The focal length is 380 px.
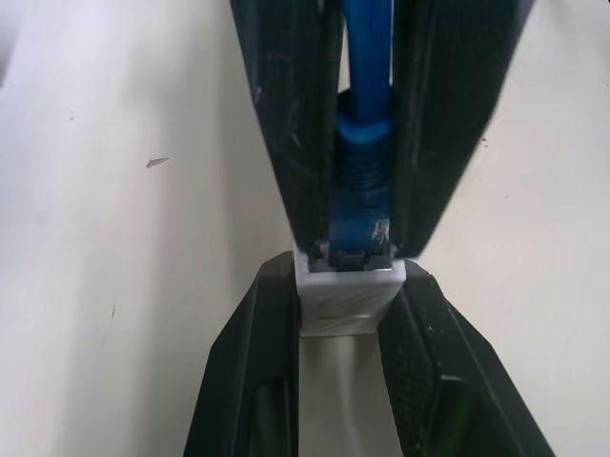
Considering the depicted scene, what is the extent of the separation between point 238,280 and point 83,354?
0.147ft

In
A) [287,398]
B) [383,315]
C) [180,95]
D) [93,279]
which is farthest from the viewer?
[180,95]

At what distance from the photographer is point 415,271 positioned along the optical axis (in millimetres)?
78

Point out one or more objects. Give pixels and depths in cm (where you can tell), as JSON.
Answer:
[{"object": "white coupler", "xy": [348, 303], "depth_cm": 7.7}, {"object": "blue cable", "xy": [364, 57]}]

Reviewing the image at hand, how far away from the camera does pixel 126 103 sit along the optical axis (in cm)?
13.5

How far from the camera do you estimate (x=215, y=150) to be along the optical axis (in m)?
0.125

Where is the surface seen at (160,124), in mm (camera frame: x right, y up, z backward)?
(-50, 37, -131)

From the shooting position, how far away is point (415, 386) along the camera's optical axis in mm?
64

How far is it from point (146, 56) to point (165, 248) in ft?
0.268

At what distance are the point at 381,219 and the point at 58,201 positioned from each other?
0.349 ft

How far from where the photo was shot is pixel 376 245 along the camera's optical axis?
67 mm

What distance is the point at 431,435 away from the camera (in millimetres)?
62

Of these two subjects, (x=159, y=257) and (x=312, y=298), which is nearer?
(x=312, y=298)

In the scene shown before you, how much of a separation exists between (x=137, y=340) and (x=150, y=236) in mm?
30

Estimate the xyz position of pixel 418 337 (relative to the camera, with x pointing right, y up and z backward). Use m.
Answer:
(0.019, -0.018, -0.064)

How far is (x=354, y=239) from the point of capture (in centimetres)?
6.6

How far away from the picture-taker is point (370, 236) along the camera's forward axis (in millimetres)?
65

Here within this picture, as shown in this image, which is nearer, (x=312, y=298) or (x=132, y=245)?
(x=312, y=298)
